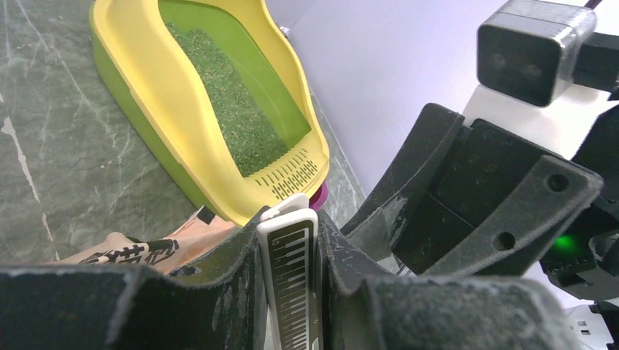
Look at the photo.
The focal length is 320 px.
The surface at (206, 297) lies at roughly 5.3 cm from the camera.
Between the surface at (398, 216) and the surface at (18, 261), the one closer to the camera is the surface at (398, 216).
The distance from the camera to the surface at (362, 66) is 78.2 cm.
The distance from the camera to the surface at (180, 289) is 4.3 cm.
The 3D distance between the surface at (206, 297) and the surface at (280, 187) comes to 39.9 cm.
